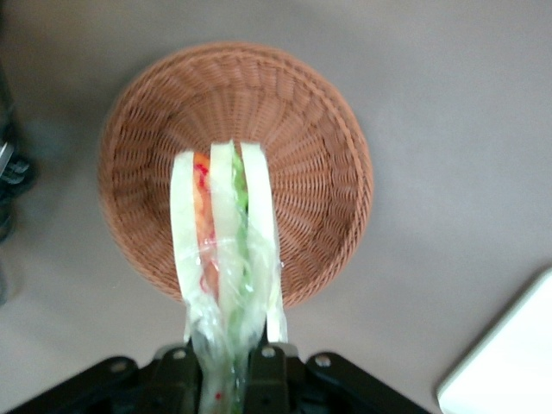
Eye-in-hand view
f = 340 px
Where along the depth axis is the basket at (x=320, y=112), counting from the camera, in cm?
roughly 34.3 centimetres
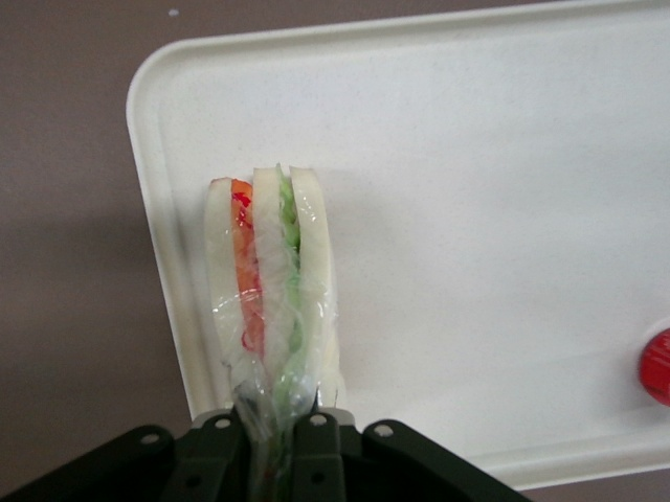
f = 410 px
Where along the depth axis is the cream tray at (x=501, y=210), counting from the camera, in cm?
roughly 21.9 centimetres
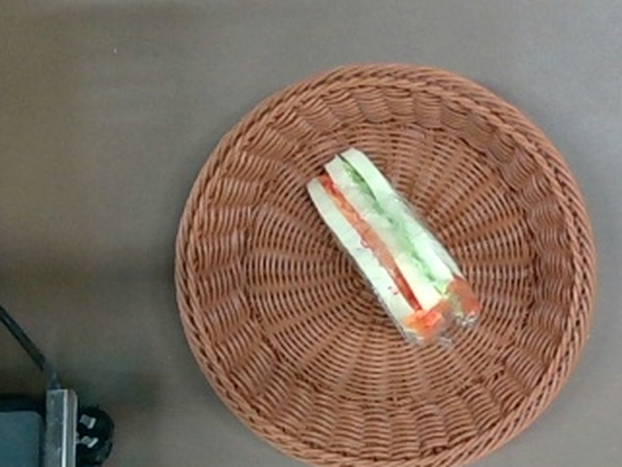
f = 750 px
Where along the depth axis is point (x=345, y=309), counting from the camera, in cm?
roughly 57.2 centimetres
